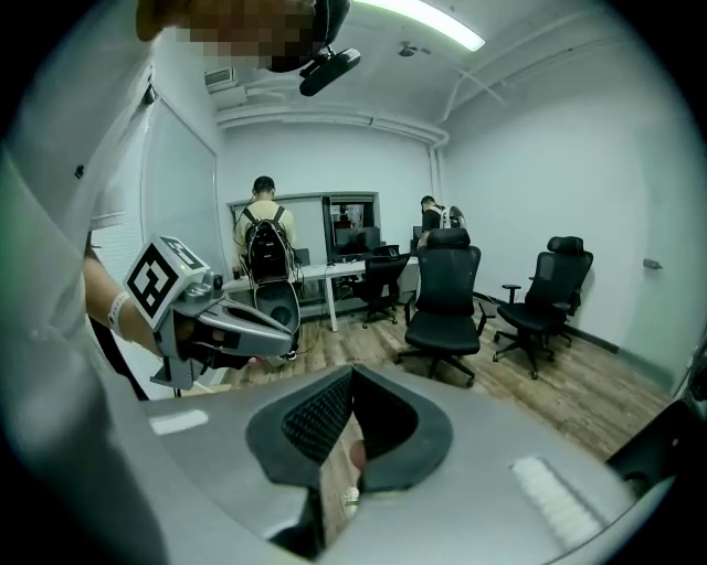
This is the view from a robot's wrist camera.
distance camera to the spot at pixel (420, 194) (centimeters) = 266.7
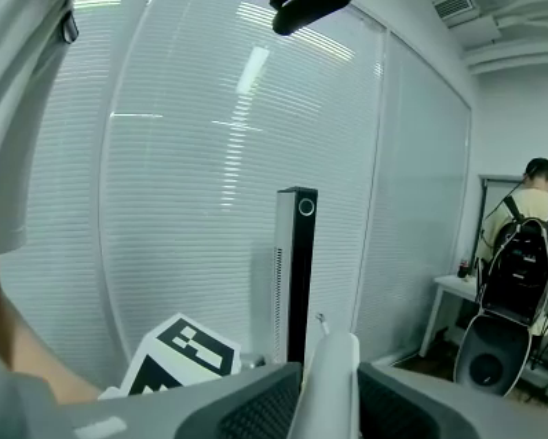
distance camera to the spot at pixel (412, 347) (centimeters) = 137.4
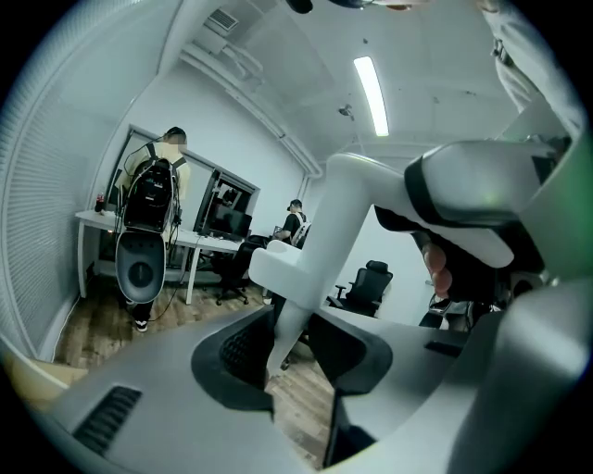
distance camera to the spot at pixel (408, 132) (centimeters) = 195.1
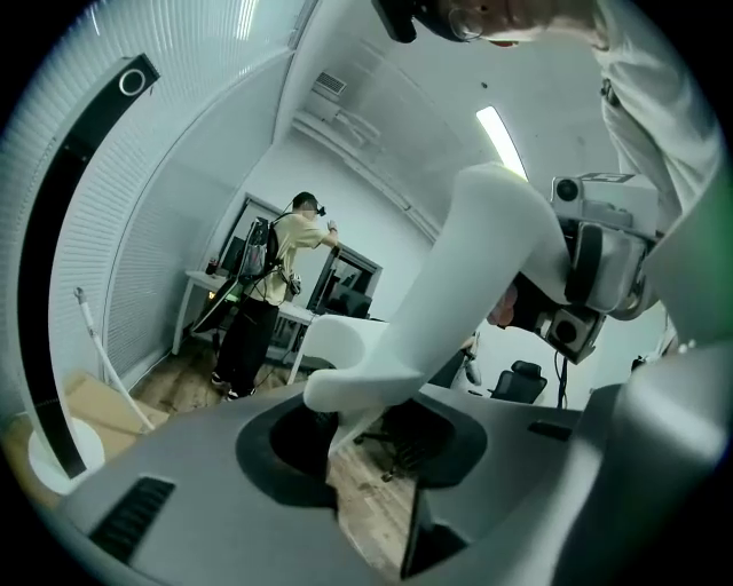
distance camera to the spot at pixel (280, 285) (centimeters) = 111.1
